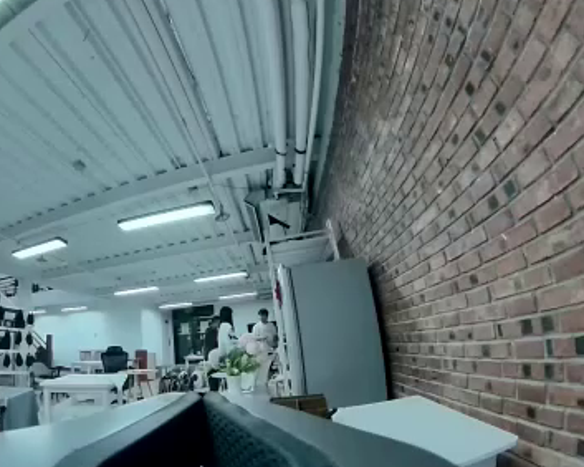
the spot at column 57, row 388 z distance from camera = 111 centimeters
measured depth of the spot at column 166, row 77 = 162 centimeters
the spot at column 134, row 343 range from camera = 340 centimeters
the spot at column 28, row 348 camera range = 269 centimeters
depth reading for the spot at column 186, row 337 = 389 centimeters
